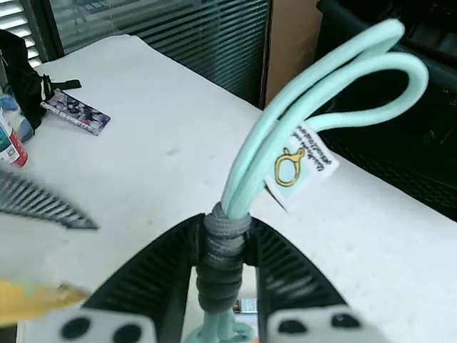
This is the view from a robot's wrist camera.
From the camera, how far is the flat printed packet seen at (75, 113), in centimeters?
54.8 centimeters
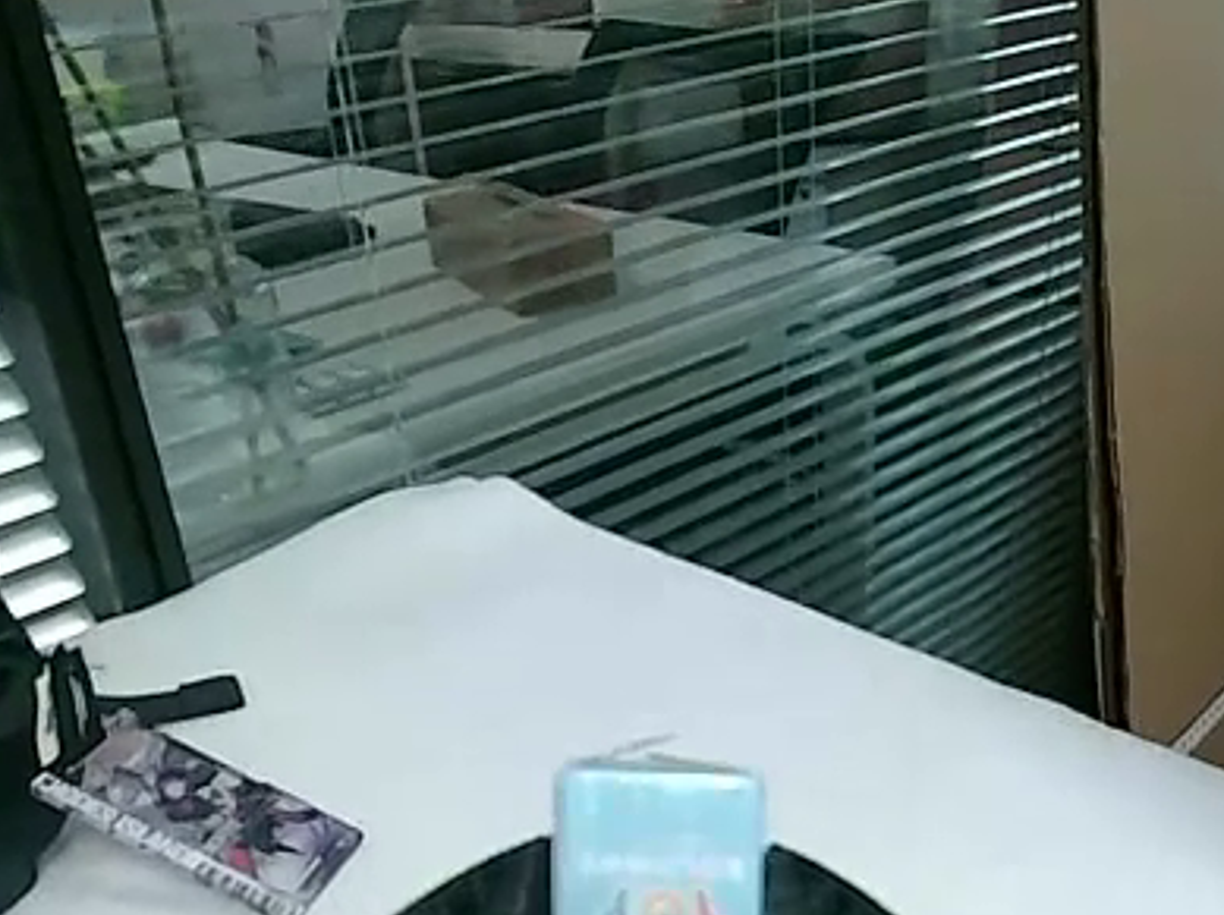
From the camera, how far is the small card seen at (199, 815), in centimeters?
45.3 centimeters
